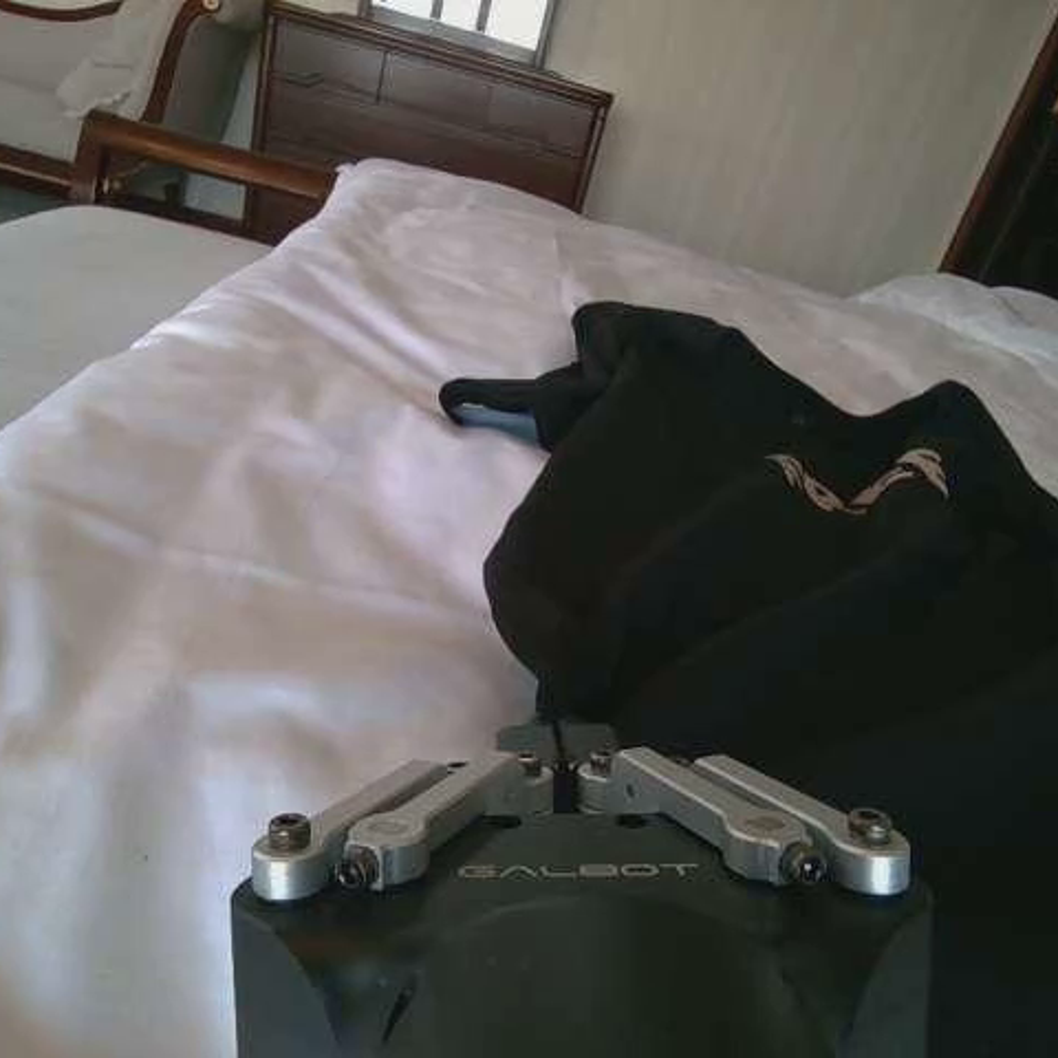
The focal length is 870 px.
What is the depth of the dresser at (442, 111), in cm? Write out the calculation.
Physical size: about 111.7 cm
Endpoints: (264, 76), (599, 143)
Size in pixels = sqrt((599 - 264)^2 + (143 - 76)^2) = 342 px
Depth = focal length * physical size / size in pixels = 870 * 111.7 / 342 = 284.1 cm
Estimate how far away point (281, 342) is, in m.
0.528
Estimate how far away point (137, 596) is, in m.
0.290
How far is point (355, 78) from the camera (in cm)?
280.5
